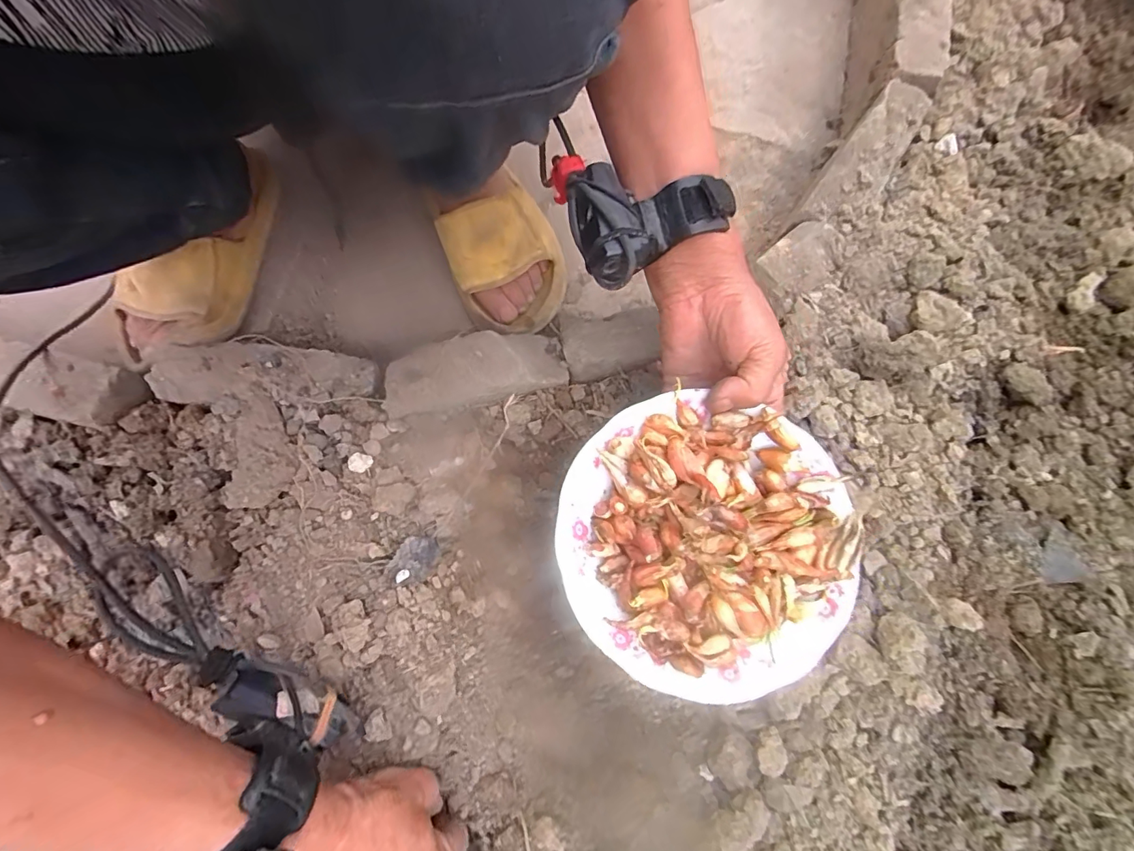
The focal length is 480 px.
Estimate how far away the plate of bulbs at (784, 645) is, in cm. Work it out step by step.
Endpoints: (701, 387), (701, 704)
Actual size ≈ 18.6 cm
Size in pixels = 704 − 387 = 317 px
Distance from the camera = focal length × actual size / size in pixels = 480 × 18.6 / 317 = 28.2 cm
